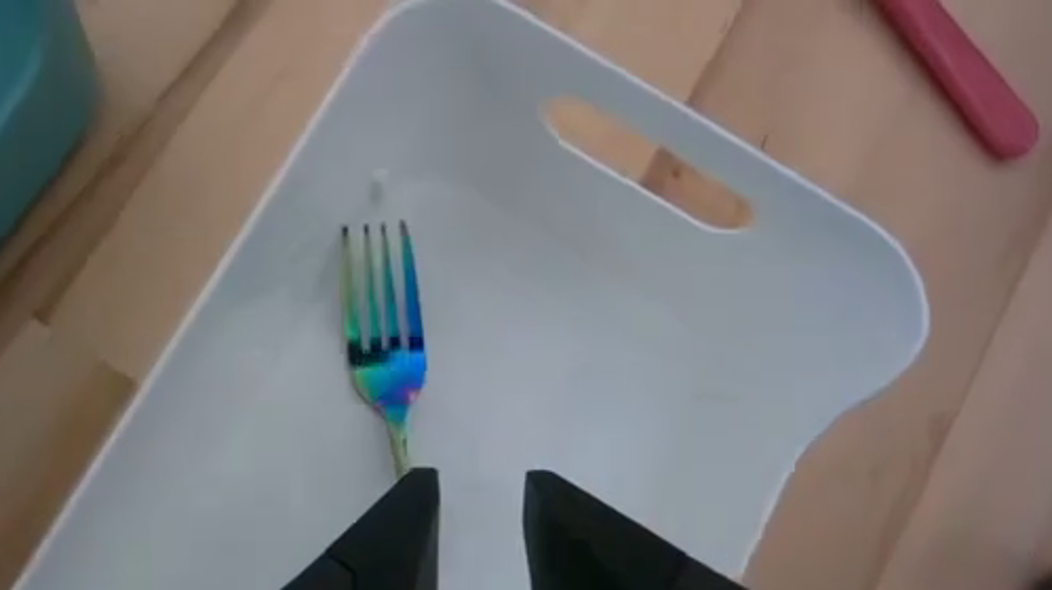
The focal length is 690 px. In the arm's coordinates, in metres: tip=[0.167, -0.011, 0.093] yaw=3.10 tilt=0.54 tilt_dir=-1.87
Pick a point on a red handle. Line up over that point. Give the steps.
Red handle: pixel (998, 114)
Where the gripper would land: (410, 504)
Error right in the picture ≈ 0.217 m
Error up in the picture ≈ 0.141 m
Picture right, in the arm's axes = (cos(yaw), sin(yaw)) = (cos(3.10), sin(3.10)) = (-0.999, 0.042)
Picture up, in the arm's axes = (-sin(yaw), cos(yaw)) = (-0.042, -0.999)
Move = error right × picture right + error up × picture up = 0.217 × (-0.999, 0.042) + 0.141 × (-0.042, -0.999) = (-0.223, -0.132) m
Target = tip + move = (0.167, -0.011) + (-0.223, -0.132) = (-0.056, -0.143) m
Distance to move = √((-0.223)² + (-0.132)²) = 0.259 m
Lined up before the move (within 0.02 m)? 0.259 ≥ 0.02, so no
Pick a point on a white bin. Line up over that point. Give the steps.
White bin: pixel (656, 344)
Where the gripper would land: (410, 504)
Error right in the picture ≈ 0.083 m
Error up in the picture ≈ 0.052 m
Picture right, in the arm's axes = (cos(yaw), sin(yaw)) = (cos(3.10), sin(3.10)) = (-0.999, 0.042)
Picture up, in the arm's axes = (-sin(yaw), cos(yaw)) = (-0.042, -0.999)
Move = error right × picture right + error up × picture up = 0.083 × (-0.999, 0.042) + 0.052 × (-0.042, -0.999) = (-0.085, -0.048) m
Target = tip + move = (0.167, -0.011) + (-0.085, -0.048) = (0.082, -0.059) m
Distance to move = √((-0.085)² + (-0.048)²) = 0.098 m
Lined up before the move (within 0.02 m)? 0.098 ≥ 0.02, so no
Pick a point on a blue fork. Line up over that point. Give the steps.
Blue fork: pixel (384, 319)
Where the gripper would land: (410, 504)
Error right in the picture ≈ -0.009 m
Error up in the picture ≈ 0.056 m
Picture right, in the arm's axes = (cos(yaw), sin(yaw)) = (cos(3.10), sin(3.10)) = (-0.999, 0.042)
Picture up, in the arm's axes = (-sin(yaw), cos(yaw)) = (-0.042, -0.999)
Move = error right × picture right + error up × picture up = -0.009 × (-0.999, 0.042) + 0.056 × (-0.042, -0.999) = (0.007, -0.056) m
Target = tip + move = (0.167, -0.011) + (0.007, -0.056) = (0.174, -0.067) m
Distance to move = √(0.007² + (-0.056)²) = 0.056 m
Lined up before the move (within 0.02 m)? 0.056 ≥ 0.02, so no
